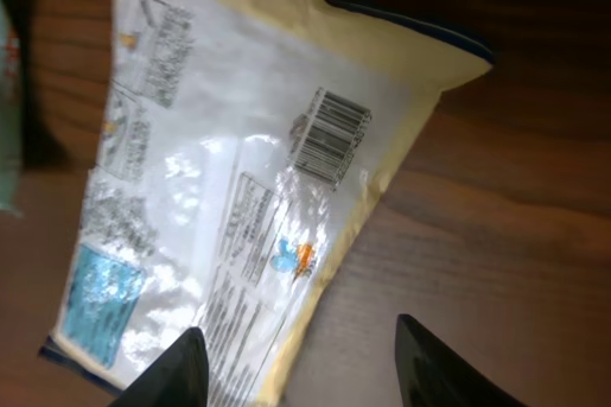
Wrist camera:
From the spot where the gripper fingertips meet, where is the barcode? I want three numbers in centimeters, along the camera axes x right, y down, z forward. (1.8, -6.5, 6.2)
